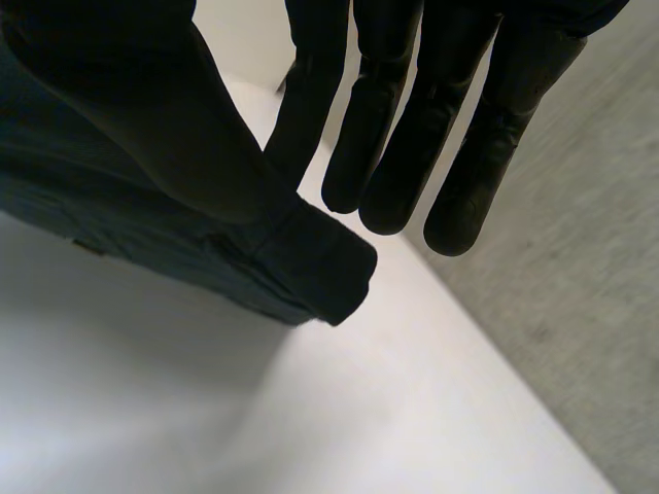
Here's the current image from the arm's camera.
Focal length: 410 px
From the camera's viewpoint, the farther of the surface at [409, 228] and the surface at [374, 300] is the surface at [409, 228].
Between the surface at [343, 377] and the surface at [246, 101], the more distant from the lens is the surface at [246, 101].
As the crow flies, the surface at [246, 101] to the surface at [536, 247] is 23.8 inches.
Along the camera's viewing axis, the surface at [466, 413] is 18.8 inches out.
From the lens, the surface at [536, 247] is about 24.7 inches away.
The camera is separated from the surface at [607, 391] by 22.3 inches.
